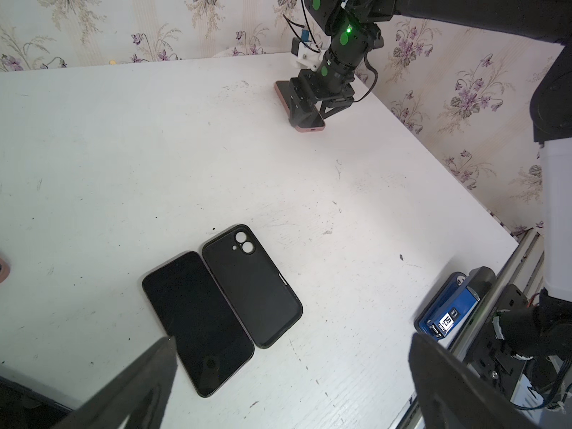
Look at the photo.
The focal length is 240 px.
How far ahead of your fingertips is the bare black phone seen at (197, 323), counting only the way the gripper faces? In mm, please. Around 137 mm forward.
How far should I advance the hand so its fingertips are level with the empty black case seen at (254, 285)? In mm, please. 187 mm more.
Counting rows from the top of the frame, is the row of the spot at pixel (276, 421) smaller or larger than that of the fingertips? The row number is larger for the spot at pixel (276, 421).
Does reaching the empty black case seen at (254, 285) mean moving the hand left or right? For the empty black case seen at (254, 285), it's left.
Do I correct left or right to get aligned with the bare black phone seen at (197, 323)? Confirmed: left.
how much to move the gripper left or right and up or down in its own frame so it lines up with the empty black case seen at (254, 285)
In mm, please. Aligning the claw with the empty black case seen at (254, 285) in the gripper's frame takes 57 mm left and 144 mm down.
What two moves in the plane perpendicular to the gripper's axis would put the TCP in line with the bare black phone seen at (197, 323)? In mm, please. The in-plane displacement from the gripper axis to the bare black phone seen at (197, 323) amounts to 116 mm left and 152 mm down.
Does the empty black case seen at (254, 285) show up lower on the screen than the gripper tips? No.
